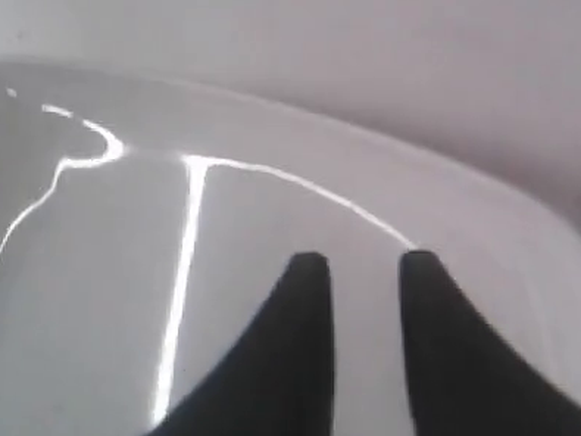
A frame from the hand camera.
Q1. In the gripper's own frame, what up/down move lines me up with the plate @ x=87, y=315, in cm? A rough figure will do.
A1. Down by 7 cm

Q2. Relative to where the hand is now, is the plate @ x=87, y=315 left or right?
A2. Left

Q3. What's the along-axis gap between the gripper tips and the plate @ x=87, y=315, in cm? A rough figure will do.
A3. ~11 cm

